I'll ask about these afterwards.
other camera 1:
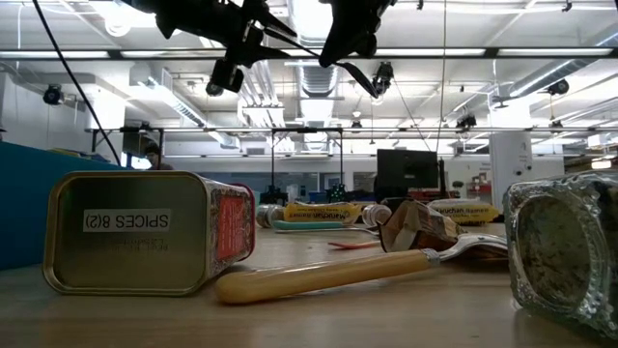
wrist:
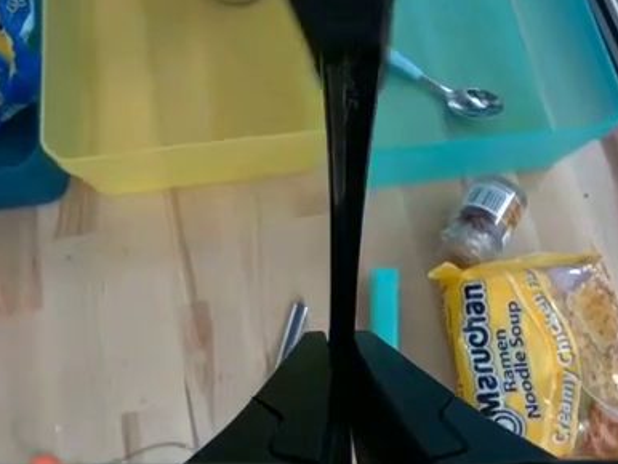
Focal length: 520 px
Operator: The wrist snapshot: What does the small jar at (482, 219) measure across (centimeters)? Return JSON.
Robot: {"estimate_cm": 3.9}
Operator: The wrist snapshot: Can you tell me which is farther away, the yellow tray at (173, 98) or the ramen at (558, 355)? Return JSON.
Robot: {"estimate": "yellow tray"}
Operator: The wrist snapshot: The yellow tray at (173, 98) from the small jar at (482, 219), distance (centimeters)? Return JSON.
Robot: {"estimate_cm": 24.8}
